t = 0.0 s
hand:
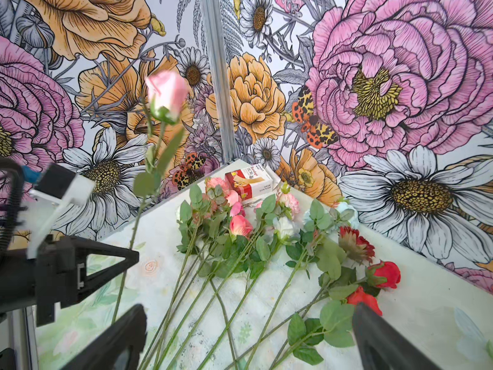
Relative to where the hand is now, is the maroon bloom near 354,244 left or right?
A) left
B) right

B

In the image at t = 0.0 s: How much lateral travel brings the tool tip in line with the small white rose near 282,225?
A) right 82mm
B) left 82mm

A

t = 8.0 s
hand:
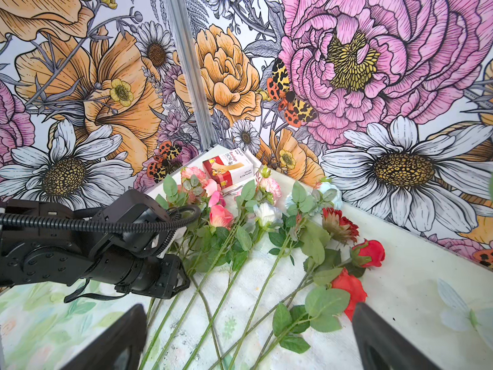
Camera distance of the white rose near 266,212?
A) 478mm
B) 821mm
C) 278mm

A

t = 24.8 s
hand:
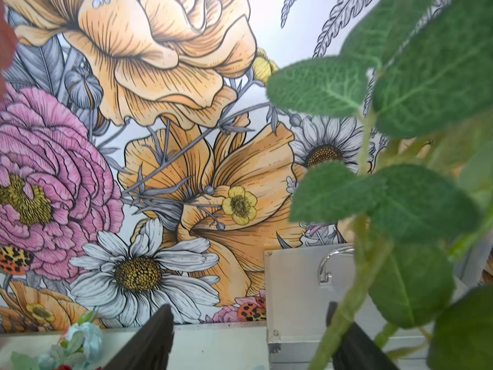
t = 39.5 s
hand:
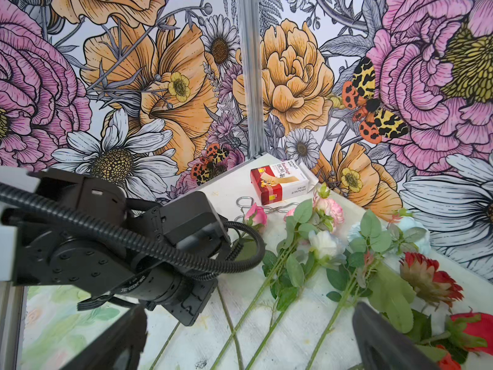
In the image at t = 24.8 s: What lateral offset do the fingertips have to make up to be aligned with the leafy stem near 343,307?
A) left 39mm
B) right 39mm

B

